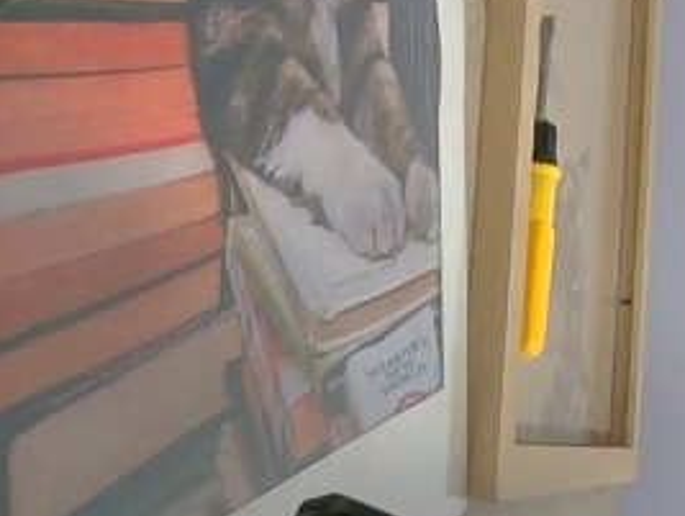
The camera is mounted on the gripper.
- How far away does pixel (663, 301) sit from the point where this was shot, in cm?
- 77.4 cm.
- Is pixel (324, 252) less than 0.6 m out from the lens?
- Yes.
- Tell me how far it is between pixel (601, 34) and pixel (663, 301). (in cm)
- 24.8 cm.
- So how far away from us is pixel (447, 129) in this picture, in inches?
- 14.0 in.
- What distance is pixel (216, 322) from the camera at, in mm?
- 216 mm.
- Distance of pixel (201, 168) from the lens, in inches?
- 8.3 in.
